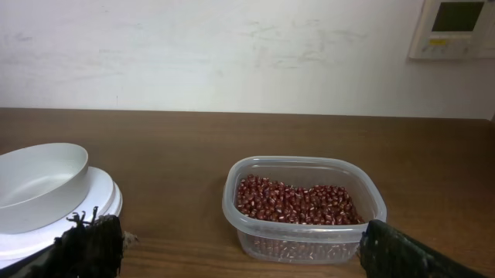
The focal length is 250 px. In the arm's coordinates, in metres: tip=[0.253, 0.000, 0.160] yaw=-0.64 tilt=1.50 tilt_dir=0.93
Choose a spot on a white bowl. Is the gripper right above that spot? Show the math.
White bowl: at (43, 169)
Going straight down, the gripper lands: below the picture
Error right in the picture: about -0.265 m
Error up in the picture: about 0.198 m
Picture right, in the arm's axes = (cos(yaw), sin(yaw)) = (cos(-0.64), sin(-0.64)) = (0.802, -0.597)
Picture up, in the arm's axes = (-sin(yaw), cos(yaw)) = (0.597, 0.802)
Move = error right * picture right + error up * picture up = -0.265 * (0.802, -0.597) + 0.198 * (0.597, 0.802) = (-0.094, 0.317) m
Target = tip + move = (0.253, 0.000) + (-0.094, 0.317) = (0.159, 0.317) m
Length of the move = sqrt((-0.094)^2 + 0.317^2) = 0.331 m
Lined up (within 0.02 m)? 0.331 >= 0.02, so no
